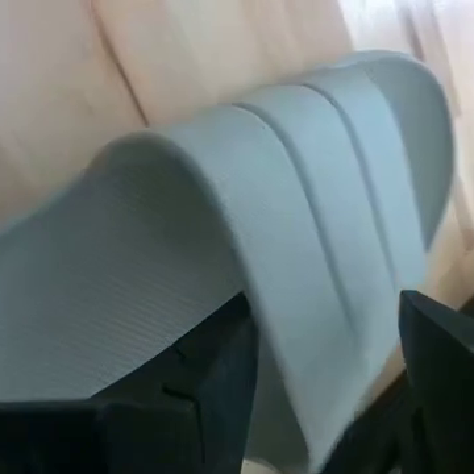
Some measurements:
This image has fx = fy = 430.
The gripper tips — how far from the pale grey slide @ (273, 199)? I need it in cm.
3.3 centimetres
